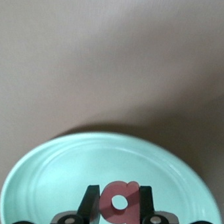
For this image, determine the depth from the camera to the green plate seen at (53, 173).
24.1 cm

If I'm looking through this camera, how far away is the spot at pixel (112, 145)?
21.7 cm

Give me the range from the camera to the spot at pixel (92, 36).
19.3 cm

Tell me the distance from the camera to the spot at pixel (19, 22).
20.0 cm

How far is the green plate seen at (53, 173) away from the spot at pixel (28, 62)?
10.2 cm

